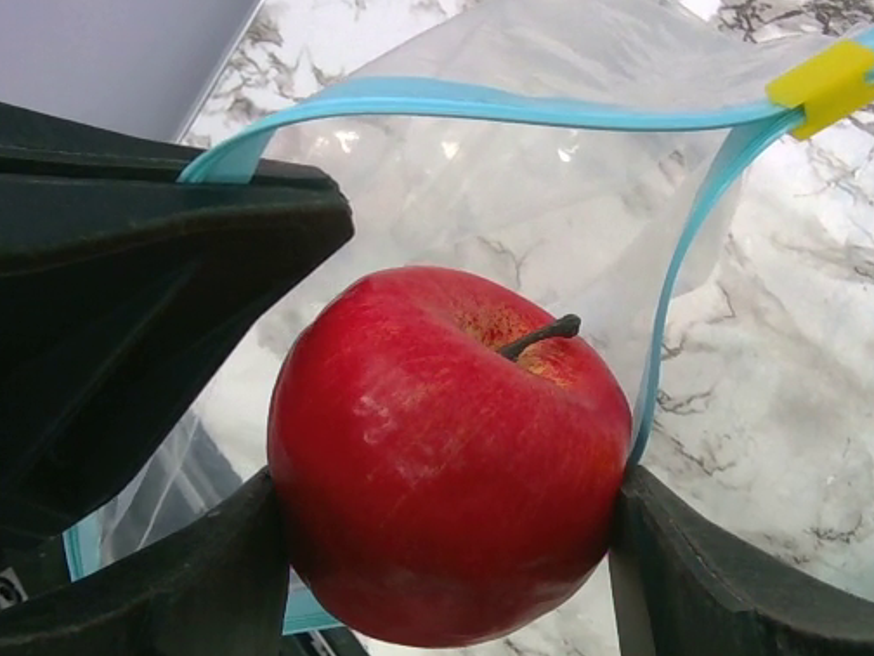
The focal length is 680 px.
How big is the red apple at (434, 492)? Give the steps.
True span ≈ 7.5 cm
Edges: (402, 642), (482, 278)
Apparent span = √((482 - 402)² + (642 - 278)²) = 373 px
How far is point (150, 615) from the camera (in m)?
0.073
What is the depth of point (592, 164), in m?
0.340
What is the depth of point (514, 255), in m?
0.355
